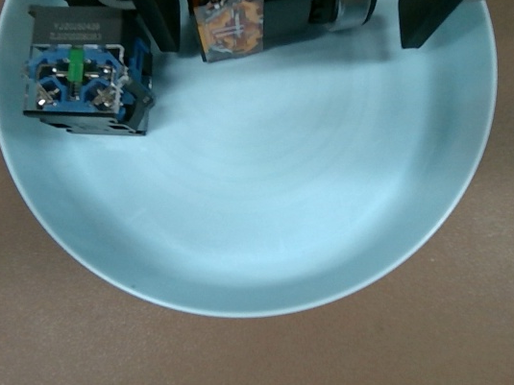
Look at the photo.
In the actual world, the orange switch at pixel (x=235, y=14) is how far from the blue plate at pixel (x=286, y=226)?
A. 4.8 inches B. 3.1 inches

B

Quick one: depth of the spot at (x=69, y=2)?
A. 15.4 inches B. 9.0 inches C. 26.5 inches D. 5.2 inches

D

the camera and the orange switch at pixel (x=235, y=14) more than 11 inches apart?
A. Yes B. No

B

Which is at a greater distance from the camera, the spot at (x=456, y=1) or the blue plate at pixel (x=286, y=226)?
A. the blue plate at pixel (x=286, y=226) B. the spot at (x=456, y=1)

A

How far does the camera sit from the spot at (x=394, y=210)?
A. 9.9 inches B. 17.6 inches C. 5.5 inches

C

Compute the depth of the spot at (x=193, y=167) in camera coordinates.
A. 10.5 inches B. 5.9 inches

B

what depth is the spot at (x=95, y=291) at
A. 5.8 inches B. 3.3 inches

A

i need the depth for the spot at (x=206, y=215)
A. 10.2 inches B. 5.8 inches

B

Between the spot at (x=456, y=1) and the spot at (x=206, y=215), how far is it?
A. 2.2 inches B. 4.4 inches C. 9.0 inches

B

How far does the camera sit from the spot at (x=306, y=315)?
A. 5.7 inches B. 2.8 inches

A

